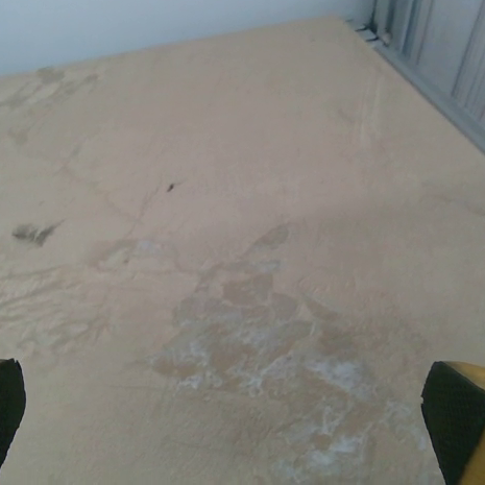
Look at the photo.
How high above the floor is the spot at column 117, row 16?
2.2 centimeters
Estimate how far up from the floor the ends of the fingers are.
10.1 centimeters
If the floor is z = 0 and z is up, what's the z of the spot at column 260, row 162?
0.0 centimeters
